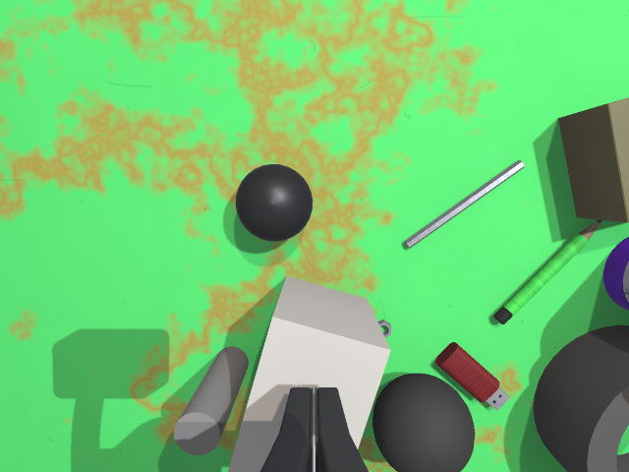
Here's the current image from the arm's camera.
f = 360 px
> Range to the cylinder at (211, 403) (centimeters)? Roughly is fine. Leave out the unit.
17
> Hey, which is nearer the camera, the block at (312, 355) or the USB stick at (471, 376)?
block
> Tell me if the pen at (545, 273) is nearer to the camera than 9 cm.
No.
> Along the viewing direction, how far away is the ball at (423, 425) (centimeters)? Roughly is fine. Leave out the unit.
19
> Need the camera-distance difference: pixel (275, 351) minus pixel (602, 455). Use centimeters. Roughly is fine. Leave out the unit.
-3
